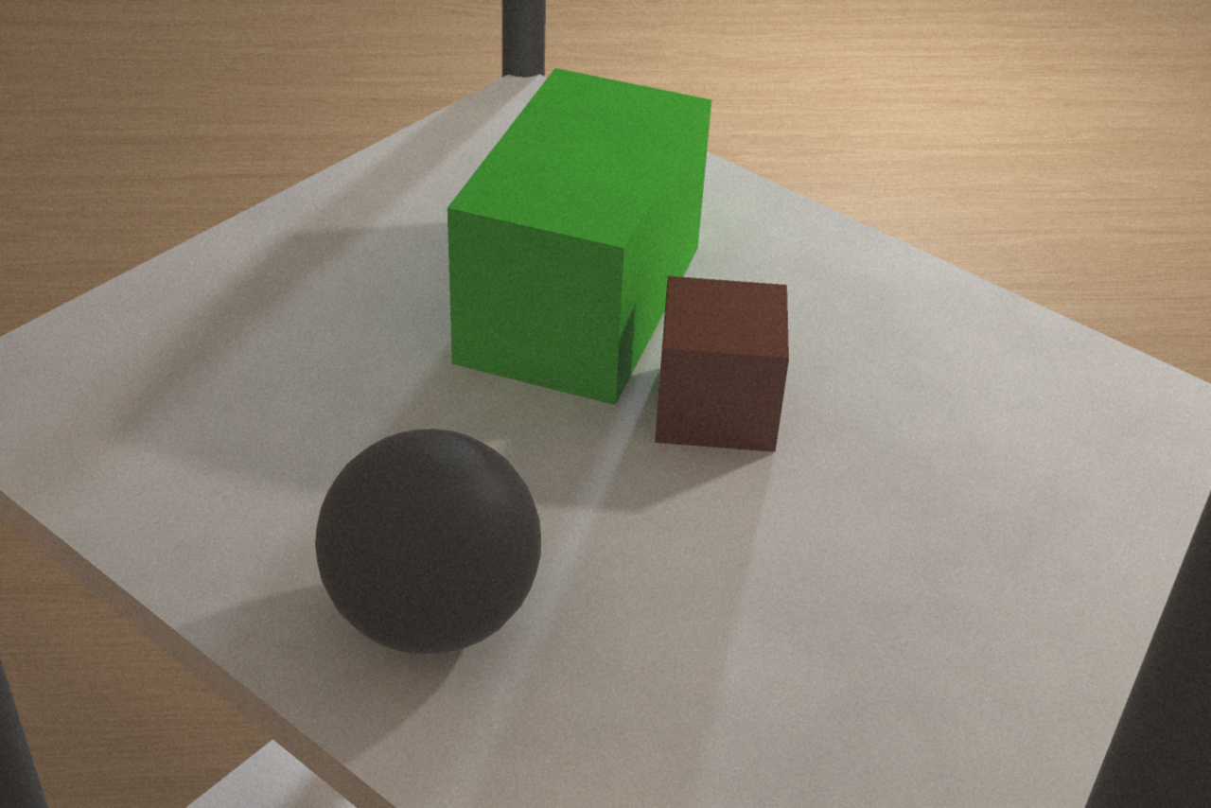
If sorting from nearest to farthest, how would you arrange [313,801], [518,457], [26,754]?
[518,457]
[26,754]
[313,801]

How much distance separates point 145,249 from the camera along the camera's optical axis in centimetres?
103.9

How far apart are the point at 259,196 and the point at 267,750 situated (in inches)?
19.14

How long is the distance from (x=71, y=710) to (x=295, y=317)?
13.12 inches

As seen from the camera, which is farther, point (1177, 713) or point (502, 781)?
point (502, 781)

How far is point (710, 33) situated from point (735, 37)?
0.070 feet

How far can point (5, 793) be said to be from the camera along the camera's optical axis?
0.59 meters

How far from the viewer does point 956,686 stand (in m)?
0.41

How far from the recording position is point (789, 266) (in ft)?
1.79

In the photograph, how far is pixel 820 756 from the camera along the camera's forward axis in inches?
15.26

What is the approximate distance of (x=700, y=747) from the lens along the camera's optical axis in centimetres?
38.8

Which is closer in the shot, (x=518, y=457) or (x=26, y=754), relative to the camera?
(x=518, y=457)

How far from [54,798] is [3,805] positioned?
124 millimetres

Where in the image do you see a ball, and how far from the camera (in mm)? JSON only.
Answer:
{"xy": [428, 541], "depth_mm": 371}

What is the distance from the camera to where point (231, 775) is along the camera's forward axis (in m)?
0.71

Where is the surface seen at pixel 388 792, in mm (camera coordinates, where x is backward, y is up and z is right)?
(-375, -92, -52)

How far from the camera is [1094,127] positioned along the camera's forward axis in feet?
3.97

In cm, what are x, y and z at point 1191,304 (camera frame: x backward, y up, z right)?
(-103.9, 6.6, 38.6)
